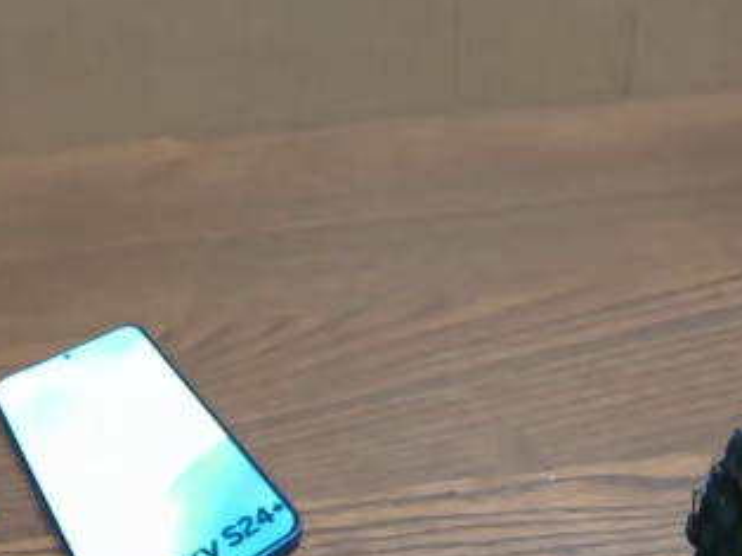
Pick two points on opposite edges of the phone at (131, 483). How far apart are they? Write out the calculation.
True span ≈ 7.3 cm
Opposite edges: (54, 521), (231, 436)
Apparent span = sqrt((231 - 54)^2 + (521 - 436)^2) = 196 px
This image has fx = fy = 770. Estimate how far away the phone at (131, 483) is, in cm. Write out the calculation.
Distance = focal length * true span / apparent span = 770 * 7.3 / 196 = 28.7 cm
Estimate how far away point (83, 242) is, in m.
0.478
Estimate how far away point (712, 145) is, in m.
0.552
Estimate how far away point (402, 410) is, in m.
0.340
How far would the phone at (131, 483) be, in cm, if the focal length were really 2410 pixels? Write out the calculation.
Distance = focal length * true span / apparent span = 2410 * 7.3 / 196 = 89.8 cm
